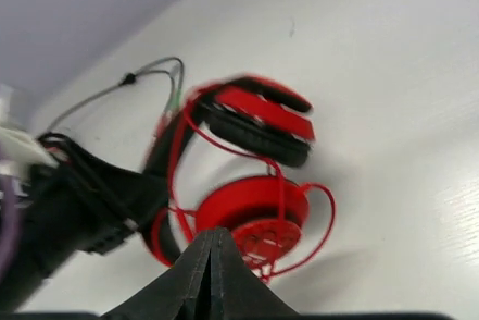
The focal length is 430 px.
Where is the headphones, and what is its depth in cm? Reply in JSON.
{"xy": [250, 111], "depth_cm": 31.3}
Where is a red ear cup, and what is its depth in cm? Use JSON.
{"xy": [244, 204], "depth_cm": 27.9}
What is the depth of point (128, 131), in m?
0.615
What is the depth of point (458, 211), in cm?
31.7
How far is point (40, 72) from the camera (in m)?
0.776
